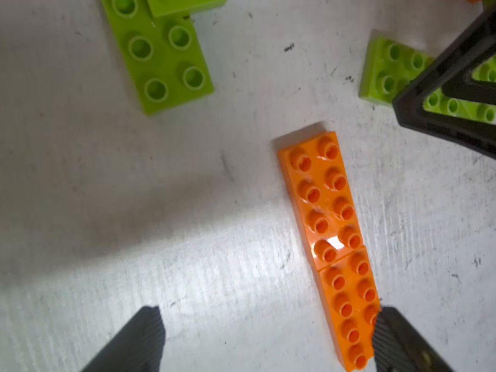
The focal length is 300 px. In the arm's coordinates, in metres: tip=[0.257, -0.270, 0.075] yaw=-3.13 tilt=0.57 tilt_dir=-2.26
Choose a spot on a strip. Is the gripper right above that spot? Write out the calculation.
Strip: at (335, 252)
Where the gripper would land: (222, 253)
Offset right in the image ≈ 0.056 m
Offset up in the image ≈ -0.003 m
Image right, in the arm's axes = (cos(yaw), sin(yaw)) = (cos(-3.13), sin(-3.13)) = (-1.000, -0.012)
Image up, in the arm's axes = (-sin(yaw), cos(yaw)) = (0.012, -1.000)
Move = offset right * image right + offset up * image up = 0.056 * (-1.000, -0.012) + (-0.003) * (0.012, -1.000) = (-0.056, 0.002) m
New position = tip + move = (0.257, -0.270) + (-0.056, 0.002) = (0.201, -0.268) m
Length of the move = sqrt((-0.056)^2 + 0.002^2) = 0.056 m
Lined up (within 0.02 m)? 0.056 >= 0.02, so no
